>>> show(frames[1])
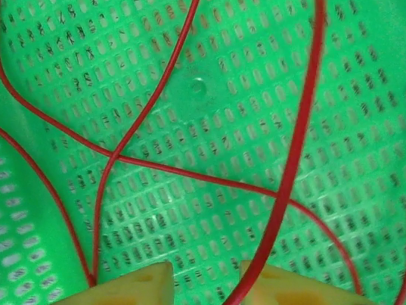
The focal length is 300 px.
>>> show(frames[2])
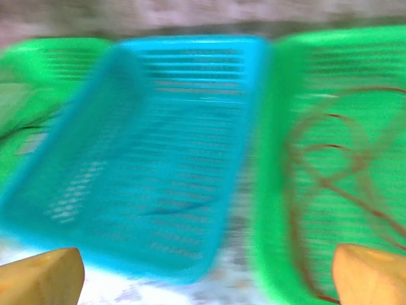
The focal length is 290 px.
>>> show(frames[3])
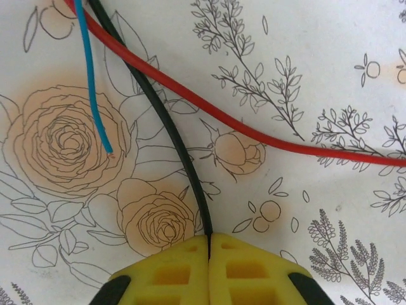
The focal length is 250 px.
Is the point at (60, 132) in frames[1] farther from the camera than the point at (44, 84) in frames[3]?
Yes
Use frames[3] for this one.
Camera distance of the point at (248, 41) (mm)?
83
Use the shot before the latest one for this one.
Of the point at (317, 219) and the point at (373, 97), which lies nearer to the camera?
point at (317, 219)
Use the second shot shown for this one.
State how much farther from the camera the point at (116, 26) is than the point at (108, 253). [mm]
267
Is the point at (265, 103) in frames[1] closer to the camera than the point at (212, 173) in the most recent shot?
No
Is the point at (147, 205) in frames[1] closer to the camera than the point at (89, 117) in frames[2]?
Yes
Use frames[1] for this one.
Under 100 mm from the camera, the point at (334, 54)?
No
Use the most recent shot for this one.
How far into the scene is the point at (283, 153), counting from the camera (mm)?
91
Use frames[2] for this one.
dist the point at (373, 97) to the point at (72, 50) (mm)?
537
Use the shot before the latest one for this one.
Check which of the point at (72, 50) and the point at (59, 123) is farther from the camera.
point at (72, 50)
